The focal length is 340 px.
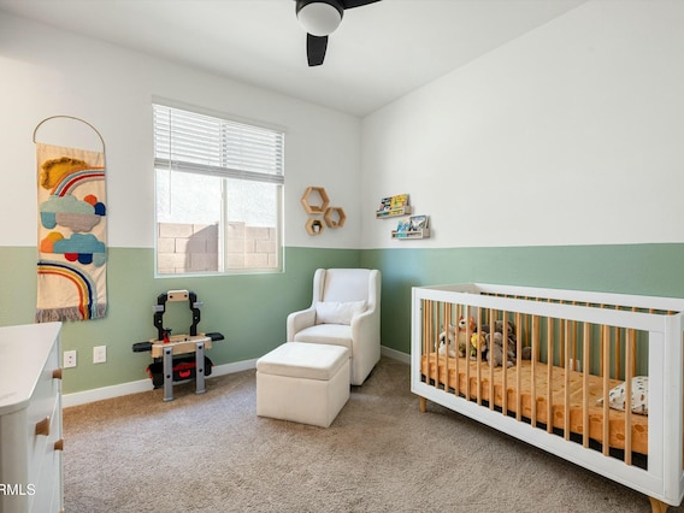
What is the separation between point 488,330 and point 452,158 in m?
1.45

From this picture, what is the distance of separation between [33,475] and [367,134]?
372 centimetres

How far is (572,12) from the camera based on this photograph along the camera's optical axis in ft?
7.12

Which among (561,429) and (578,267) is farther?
(578,267)

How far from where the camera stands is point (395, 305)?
3.51 meters

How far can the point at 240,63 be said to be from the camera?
8.99ft

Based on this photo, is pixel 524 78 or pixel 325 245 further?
pixel 325 245

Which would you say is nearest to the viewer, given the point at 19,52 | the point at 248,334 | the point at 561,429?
the point at 561,429

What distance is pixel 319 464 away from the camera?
1725 mm

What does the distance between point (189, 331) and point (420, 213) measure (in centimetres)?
227

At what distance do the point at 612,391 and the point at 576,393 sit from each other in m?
0.19

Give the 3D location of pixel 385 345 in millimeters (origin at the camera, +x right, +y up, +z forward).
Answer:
(463, -937, 3634)

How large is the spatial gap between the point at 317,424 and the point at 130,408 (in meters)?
1.32

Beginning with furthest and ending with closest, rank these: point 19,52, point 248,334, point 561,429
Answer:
point 248,334, point 19,52, point 561,429

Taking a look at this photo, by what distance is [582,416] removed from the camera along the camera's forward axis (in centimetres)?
159

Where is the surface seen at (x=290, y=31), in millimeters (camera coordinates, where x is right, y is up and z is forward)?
(-354, 1546, 2348)

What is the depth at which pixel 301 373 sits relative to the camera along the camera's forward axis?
2.08 m

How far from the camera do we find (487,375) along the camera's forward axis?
1.99m

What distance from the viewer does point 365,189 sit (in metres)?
3.84

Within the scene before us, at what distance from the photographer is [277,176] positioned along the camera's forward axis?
3.29 m

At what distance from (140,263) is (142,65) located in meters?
1.52

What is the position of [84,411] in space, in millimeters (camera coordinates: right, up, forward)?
(-1740, -1047, 2277)

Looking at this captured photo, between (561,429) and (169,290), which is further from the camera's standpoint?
(169,290)
